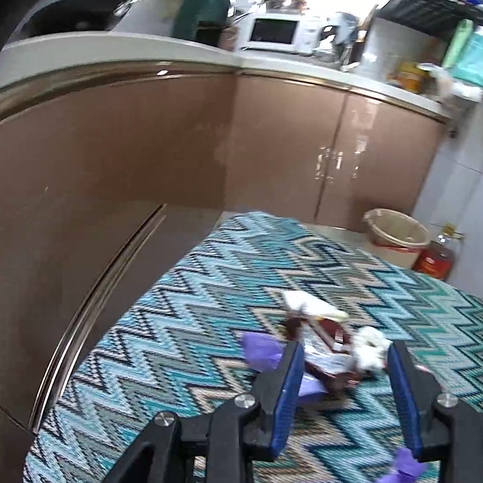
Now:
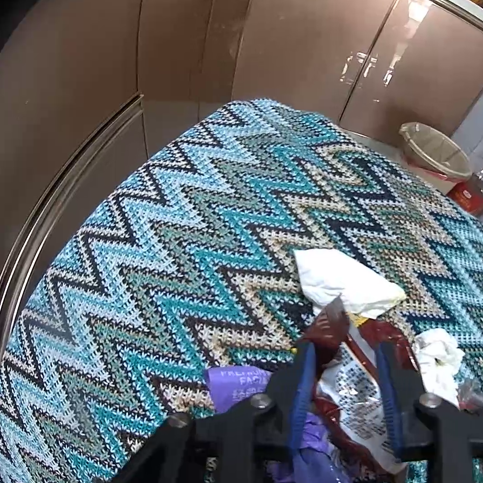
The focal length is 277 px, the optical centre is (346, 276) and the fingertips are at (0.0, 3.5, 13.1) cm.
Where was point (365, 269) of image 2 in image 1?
[324, 302]
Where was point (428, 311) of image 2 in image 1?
[366, 322]
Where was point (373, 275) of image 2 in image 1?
[329, 306]
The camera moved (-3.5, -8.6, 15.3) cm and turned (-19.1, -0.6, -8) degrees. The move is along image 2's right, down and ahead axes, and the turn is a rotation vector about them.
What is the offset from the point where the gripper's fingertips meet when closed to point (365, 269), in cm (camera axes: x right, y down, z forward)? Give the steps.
Match in image 1: (324, 302)
Lens distortion: small
Without the rotation = (324, 302) rotated by (19.1, 0.6, 8) degrees = (330, 205)
Parallax in y = 205 − 269 = -64 px
Pixels from centre = 205 − 276 = -71 px
Depth = (focal length × move down − pixels from centre × move ahead) / parallax = (277 × (-8.6) − (-71) × 15.3) / (-64) = (-2382.2 − (-1086.3)) / (-64) = -1295.9 / (-64) = 20.2 cm
Right of the camera = (x − centre x) × depth / focal length = (365 − 346) × 20.2 / 277 = 1.4 cm
Down from the camera = (y − centre y) × depth / focal length = (269 − 276) × 20.2 / 277 = -0.5 cm
Offset = (right, down, depth) − fingertips = (1.4, -0.5, 20.2) − (0.0, 3.5, 13.1) = (1.4, -4.0, 7.1) cm
Between the fingers? no
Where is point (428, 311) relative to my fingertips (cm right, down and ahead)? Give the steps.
Match in image 1: (366, 322)
Lens distortion: small
Without the rotation = (366, 322) rotated by (19.1, 0.6, 8) degrees = (369, 232)
Parallax in y = 232 − 311 = -79 px
Pixels from centre = 232 − 276 = -44 px
Depth = (focal length × move down − pixels from centre × move ahead) / parallax = (277 × (-8.6) − (-44) × 15.3) / (-79) = (-2382.2 − (-673.2)) / (-79) = -1709 / (-79) = 21.6 cm
Right of the camera ≈ 6.7 cm
Down from the camera ≈ 2.9 cm
Offset = (right, down, depth) − fingertips = (6.7, 2.9, 21.6) − (0.0, 3.5, 13.1) = (6.7, -0.6, 8.5) cm
Between the fingers? no
